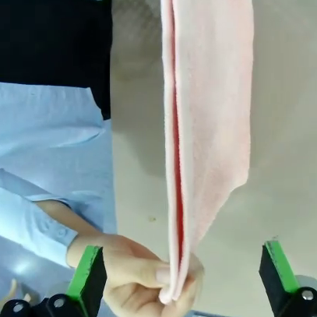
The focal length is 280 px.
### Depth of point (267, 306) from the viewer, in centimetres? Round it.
60 centimetres

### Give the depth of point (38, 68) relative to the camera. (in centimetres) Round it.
48 centimetres

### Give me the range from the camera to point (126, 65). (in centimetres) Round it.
62 centimetres

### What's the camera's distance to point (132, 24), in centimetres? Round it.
60 centimetres

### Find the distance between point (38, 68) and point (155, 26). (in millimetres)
268 millimetres

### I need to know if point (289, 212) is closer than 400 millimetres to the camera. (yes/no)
no

